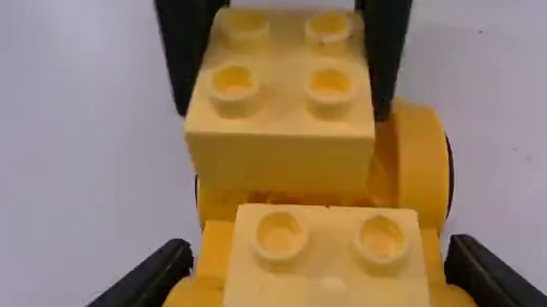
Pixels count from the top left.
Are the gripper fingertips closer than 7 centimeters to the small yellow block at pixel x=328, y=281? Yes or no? yes
